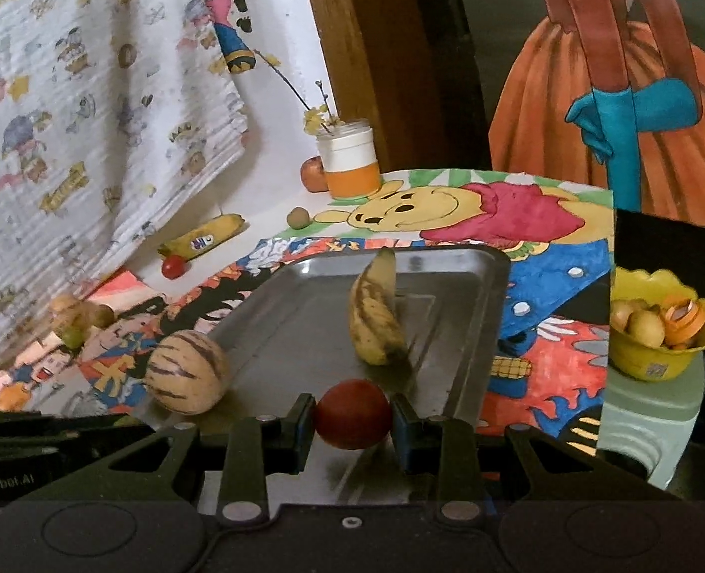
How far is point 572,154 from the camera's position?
0.56 metres

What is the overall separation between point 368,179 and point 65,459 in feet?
1.59

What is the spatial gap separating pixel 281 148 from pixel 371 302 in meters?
0.46

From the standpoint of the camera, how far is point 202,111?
44.3cm

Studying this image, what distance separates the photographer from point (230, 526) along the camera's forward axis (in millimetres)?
48

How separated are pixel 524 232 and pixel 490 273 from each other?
4.02 inches

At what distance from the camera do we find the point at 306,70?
1.889 feet

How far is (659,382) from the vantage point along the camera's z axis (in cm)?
40.4

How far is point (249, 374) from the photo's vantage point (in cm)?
23.5

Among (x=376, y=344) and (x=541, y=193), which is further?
(x=541, y=193)

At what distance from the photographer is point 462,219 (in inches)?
14.92

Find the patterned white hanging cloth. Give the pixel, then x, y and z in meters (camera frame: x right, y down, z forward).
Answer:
(73, 119), at (-0.319, -0.200, 0.312)

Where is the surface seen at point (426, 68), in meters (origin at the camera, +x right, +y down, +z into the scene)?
(0.140, -0.422, 0.627)

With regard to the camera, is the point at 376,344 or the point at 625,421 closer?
the point at 376,344

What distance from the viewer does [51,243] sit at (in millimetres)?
328

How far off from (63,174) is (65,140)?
40 mm

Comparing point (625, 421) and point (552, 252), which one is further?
point (625, 421)

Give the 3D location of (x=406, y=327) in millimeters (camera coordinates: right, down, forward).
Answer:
(35, 26, 237)
